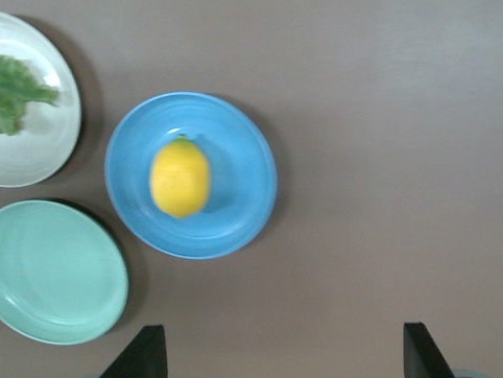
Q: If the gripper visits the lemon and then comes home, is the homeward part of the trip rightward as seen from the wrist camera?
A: yes
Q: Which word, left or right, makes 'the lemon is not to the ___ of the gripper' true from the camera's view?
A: right
